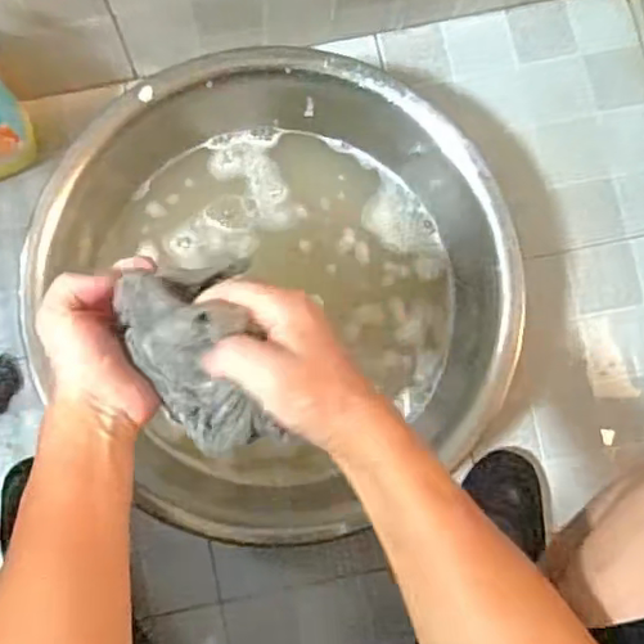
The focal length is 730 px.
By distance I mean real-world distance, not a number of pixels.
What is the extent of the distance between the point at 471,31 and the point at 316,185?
28.2 centimetres

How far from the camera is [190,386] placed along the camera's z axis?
0.494m

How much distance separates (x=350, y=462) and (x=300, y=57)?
434 millimetres

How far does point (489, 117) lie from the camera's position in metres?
0.870

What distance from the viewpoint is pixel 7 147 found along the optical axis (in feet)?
2.401

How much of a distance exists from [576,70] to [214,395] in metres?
0.640

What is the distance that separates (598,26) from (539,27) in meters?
0.067

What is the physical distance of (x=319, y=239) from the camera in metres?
0.793

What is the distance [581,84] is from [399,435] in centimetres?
61.0

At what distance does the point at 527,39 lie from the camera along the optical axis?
892 mm

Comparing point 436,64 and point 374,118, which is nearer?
point 374,118

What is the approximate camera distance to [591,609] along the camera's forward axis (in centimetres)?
44.2

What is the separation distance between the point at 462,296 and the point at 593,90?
1.049 feet

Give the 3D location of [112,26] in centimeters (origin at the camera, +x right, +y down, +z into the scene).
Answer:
(-21.5, -30.0, 72.7)

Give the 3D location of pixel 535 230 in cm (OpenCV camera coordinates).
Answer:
(24.3, -10.6, 87.1)

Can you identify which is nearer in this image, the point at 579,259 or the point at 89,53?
the point at 89,53

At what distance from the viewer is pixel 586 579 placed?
45.1 cm

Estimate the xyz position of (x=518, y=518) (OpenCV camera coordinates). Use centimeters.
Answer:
(20.9, 21.2, 80.9)

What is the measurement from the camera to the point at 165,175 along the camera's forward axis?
0.789 m

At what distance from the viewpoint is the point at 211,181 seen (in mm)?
780
